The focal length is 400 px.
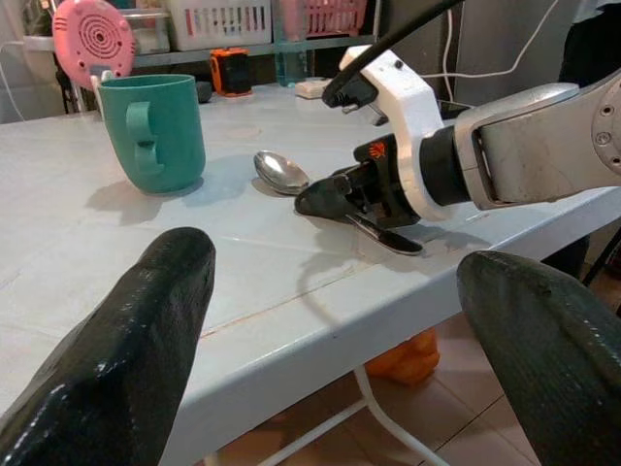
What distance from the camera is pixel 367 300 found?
8.53 inches

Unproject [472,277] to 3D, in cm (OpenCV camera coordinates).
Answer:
(4.0, 1.1, 9.7)

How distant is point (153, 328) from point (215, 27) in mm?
883

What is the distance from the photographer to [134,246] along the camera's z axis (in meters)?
0.278

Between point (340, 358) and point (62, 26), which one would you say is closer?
point (340, 358)

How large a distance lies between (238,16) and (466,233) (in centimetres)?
76.3

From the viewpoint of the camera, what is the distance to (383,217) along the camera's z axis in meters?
0.265

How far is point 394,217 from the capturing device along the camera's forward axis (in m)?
0.259

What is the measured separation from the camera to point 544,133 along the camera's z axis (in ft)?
0.598

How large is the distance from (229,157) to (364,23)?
0.745 m

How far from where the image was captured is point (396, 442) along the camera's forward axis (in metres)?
0.869

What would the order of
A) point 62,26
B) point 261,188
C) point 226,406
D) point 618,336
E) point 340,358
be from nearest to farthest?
point 618,336 → point 226,406 → point 340,358 → point 261,188 → point 62,26

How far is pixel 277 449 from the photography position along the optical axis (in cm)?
86.0

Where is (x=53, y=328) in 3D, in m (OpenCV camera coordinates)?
(-0.136, 0.051, 0.206)

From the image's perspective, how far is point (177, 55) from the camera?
0.794 m

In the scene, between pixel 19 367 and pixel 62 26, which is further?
pixel 62 26

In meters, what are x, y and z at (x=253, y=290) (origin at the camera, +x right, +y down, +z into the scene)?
(-0.034, 0.034, 0.228)

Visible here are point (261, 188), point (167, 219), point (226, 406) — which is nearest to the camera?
point (226, 406)

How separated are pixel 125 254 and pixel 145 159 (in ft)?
0.271

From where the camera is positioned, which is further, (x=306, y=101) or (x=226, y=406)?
(x=306, y=101)

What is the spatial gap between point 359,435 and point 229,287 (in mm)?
802

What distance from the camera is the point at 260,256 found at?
25.8 cm

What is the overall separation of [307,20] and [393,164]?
72.5 cm
